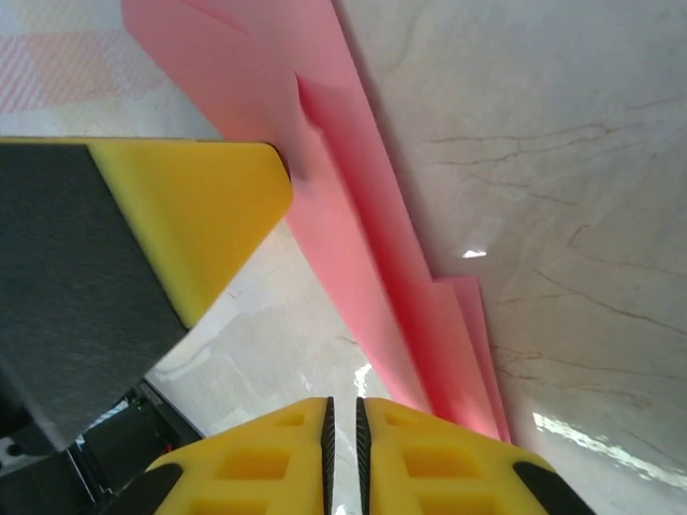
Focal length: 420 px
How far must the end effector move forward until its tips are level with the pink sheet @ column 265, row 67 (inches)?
2.1 inches in the pointing direction.
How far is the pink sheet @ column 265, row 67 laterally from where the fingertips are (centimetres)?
For the pink sheet @ column 265, row 67: 2.1 centimetres to the left.
